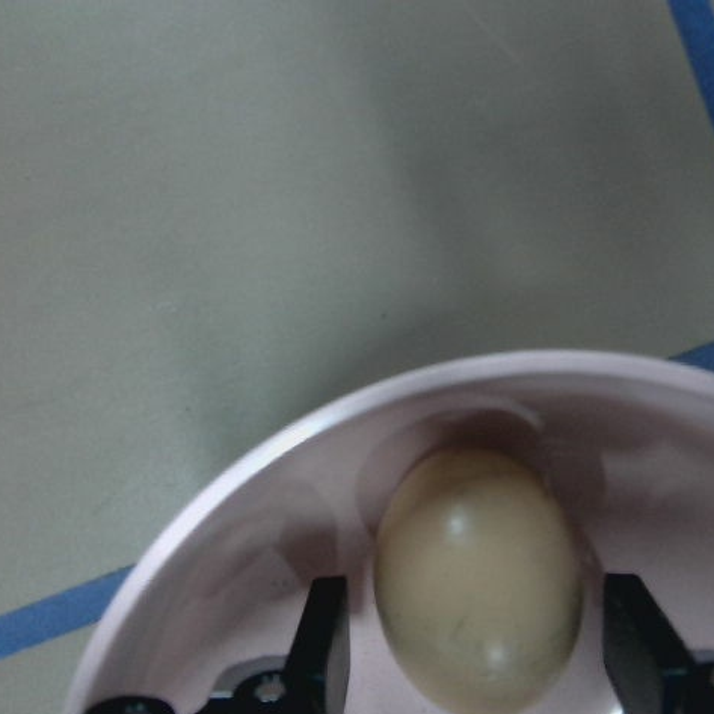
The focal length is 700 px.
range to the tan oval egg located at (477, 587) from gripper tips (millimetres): 25
